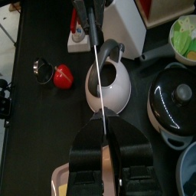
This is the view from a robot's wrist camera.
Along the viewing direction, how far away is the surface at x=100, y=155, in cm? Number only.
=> 7.1
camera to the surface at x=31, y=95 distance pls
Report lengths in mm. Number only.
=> 367
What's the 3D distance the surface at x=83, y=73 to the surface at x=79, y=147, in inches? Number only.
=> 11.9
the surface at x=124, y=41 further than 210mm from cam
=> yes
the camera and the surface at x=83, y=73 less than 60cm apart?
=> yes
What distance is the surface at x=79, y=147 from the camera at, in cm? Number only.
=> 7.3
